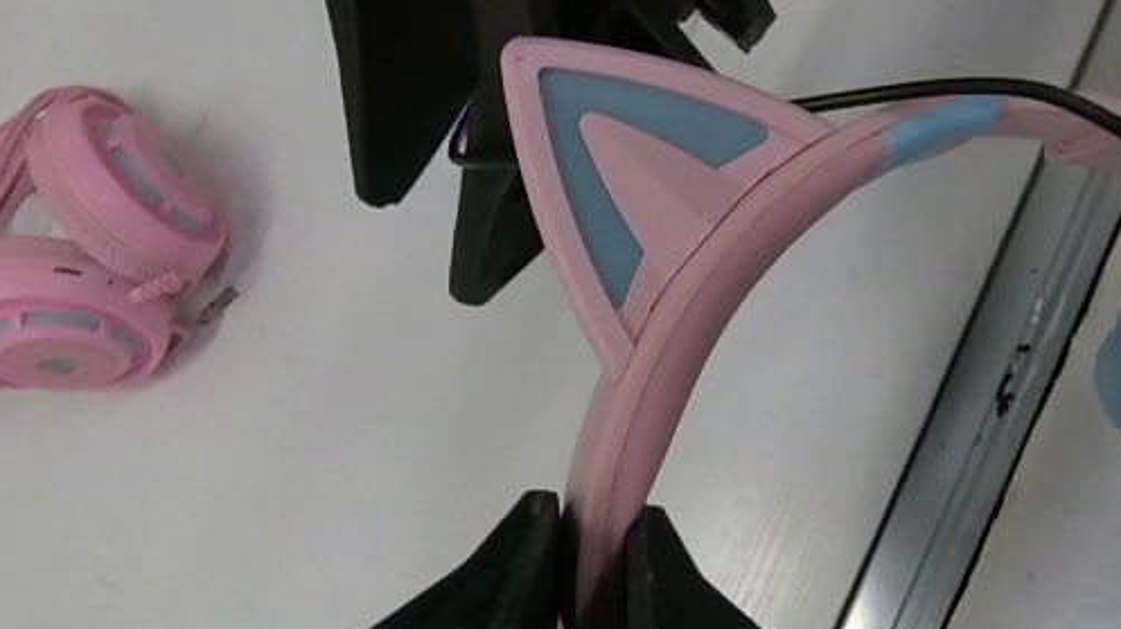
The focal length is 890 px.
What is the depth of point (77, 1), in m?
0.575
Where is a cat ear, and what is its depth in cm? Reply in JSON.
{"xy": [637, 145], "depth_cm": 13.1}
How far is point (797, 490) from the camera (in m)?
0.411
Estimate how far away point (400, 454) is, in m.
0.470
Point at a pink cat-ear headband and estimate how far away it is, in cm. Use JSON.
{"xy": [71, 314], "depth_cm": 44.0}
